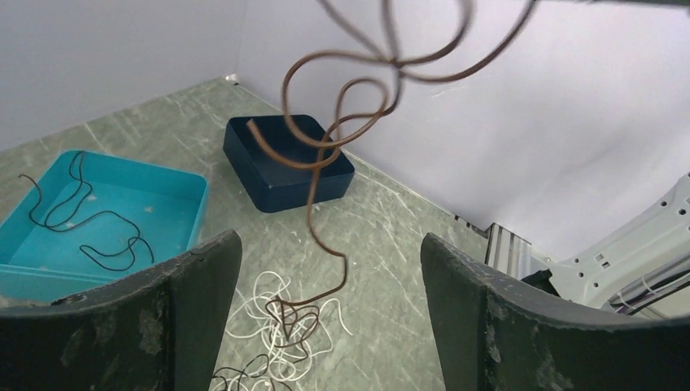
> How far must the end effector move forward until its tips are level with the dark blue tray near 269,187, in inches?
10.5in
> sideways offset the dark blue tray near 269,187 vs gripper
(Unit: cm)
left 11.0cm
